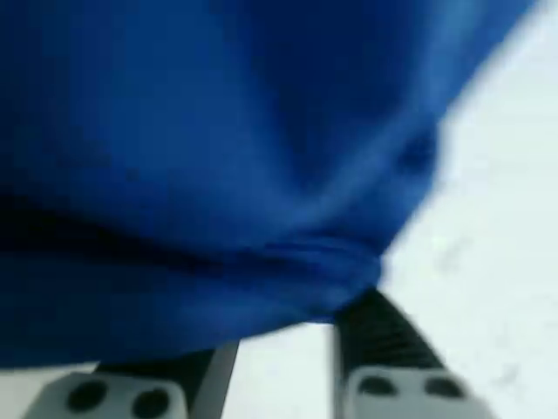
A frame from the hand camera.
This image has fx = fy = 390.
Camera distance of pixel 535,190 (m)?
Approx. 0.124 m.
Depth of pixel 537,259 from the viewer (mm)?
Approx. 130 mm.
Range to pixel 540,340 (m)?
Approx. 0.139 m.
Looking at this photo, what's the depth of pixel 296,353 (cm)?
Approx. 13.9 cm.
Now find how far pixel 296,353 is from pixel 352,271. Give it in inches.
Approx. 1.8 in.
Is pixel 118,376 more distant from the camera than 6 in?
No.
